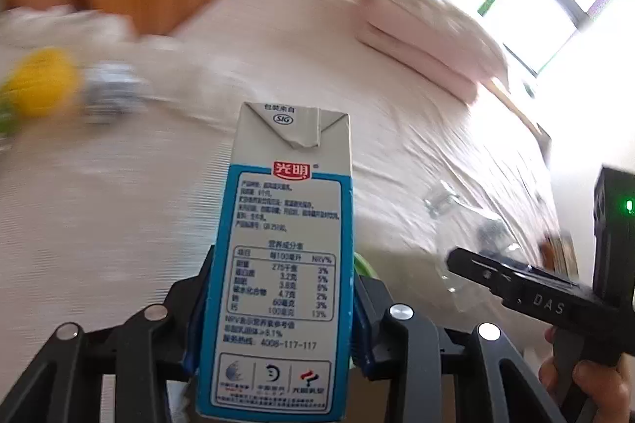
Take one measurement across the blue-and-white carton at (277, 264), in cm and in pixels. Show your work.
Real span ~ 3.8 cm
Edge pixels: (213, 259), (352, 270)
Span in pixels = sqrt((352 - 213)**2 + (270 - 259)**2) = 139 px
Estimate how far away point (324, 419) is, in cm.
6.1
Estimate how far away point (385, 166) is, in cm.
80.3
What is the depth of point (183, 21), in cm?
85.6
